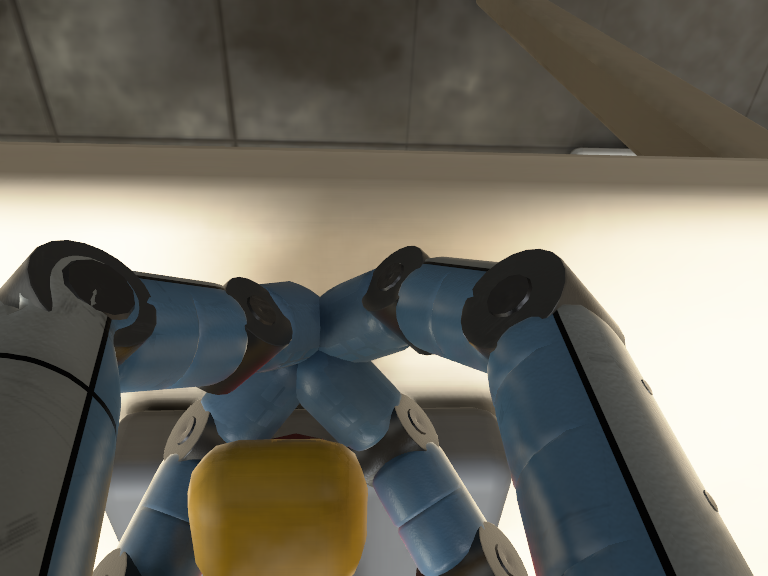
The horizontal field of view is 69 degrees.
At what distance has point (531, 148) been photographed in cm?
100.2

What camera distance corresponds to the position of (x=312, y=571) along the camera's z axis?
9.6cm

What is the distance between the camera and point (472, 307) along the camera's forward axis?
84mm

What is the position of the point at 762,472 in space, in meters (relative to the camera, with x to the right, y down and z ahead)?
(0.168, 0.082, 0.247)

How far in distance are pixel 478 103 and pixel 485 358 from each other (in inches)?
36.78

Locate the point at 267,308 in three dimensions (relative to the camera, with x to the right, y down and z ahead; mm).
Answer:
(-22, 4, 104)

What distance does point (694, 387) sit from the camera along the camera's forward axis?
0.693 feet

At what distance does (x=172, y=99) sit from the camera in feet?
3.010

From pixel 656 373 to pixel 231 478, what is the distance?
170 mm

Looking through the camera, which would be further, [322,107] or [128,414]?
[322,107]

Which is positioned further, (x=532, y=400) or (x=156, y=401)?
(x=156, y=401)

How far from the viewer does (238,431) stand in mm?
121

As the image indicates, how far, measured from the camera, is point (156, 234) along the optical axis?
0.161 m

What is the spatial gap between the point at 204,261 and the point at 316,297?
59 millimetres

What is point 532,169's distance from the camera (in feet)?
0.593

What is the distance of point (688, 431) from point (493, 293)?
19.0cm

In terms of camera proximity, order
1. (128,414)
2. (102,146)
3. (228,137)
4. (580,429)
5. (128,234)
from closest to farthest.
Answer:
(580,429), (128,234), (102,146), (128,414), (228,137)

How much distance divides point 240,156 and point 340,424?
0.323ft

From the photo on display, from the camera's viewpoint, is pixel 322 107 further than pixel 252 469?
Yes

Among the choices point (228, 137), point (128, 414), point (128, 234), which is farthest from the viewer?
point (228, 137)

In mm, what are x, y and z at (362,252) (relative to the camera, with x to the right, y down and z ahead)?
(-6, -11, 168)

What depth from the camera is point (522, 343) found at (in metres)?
0.071

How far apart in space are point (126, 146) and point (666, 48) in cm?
97.6
